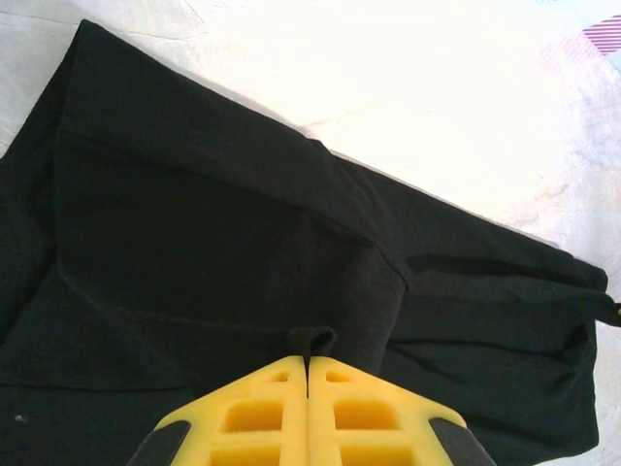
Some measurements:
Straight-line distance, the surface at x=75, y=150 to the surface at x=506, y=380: 42.9 cm.
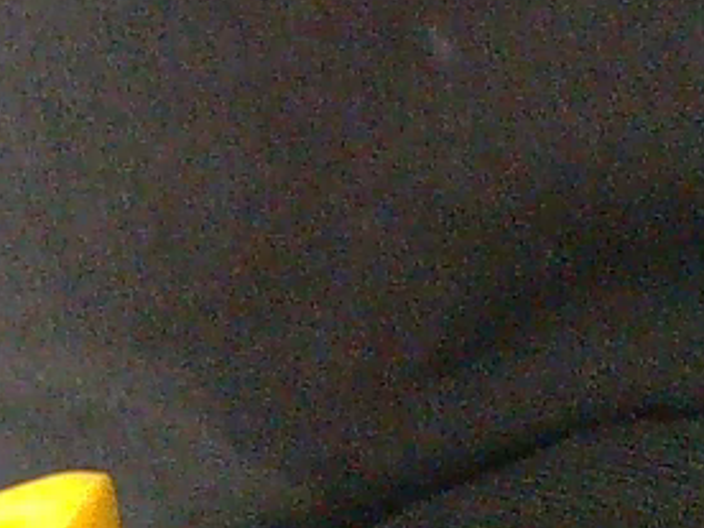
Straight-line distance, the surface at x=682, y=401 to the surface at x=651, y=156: 2.2 cm.
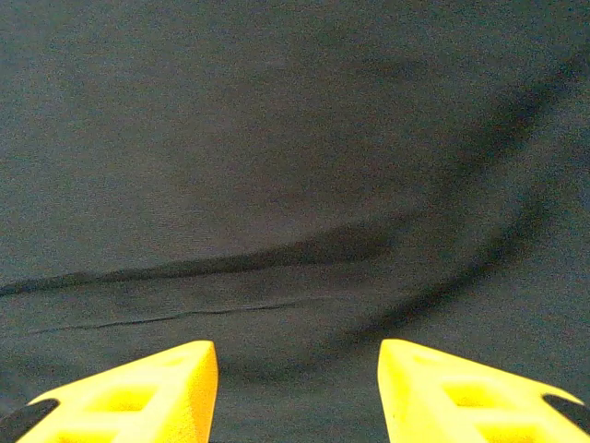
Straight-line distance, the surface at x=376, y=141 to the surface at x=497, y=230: 4.9 cm.
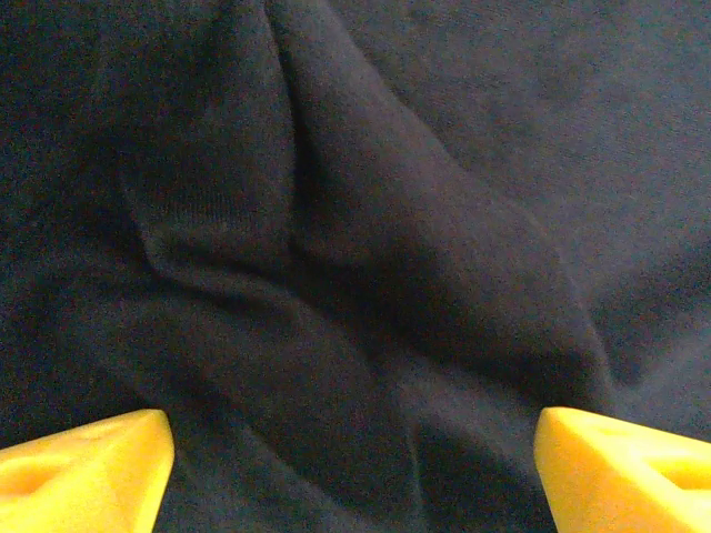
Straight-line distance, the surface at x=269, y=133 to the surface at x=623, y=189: 10.6 cm.
